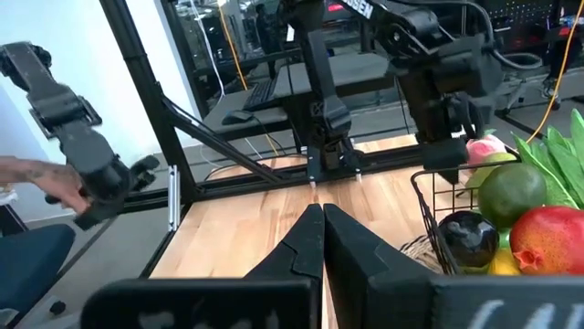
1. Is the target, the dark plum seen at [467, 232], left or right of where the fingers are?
right
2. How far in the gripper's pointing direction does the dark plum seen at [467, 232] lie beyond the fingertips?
0.172 m
